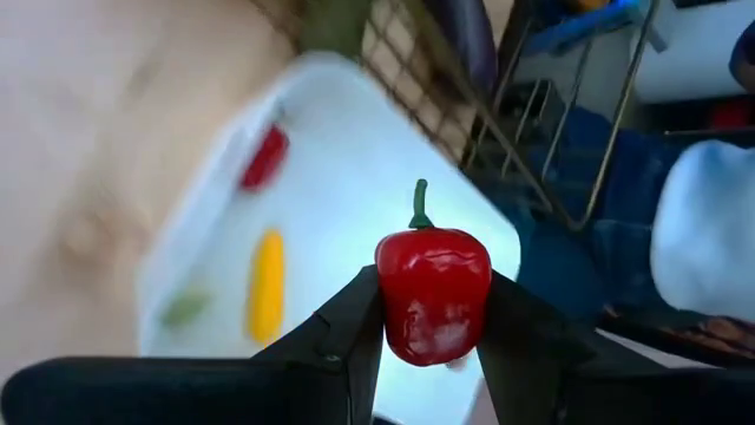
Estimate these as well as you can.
(1) sideways + vertical offset from gripper axis to the white tray at (353, 154)
Use inches.
Solution: Left 1.1 in, up 0.3 in
(2) The white tray at (353, 154) — how far ahead of the fingertips along the approach axis? Use inches.
Solution: 5.9 in
(3) tool tip to the small red pepper at (435, 294), distance please
Use inches.
Solution: 1.0 in
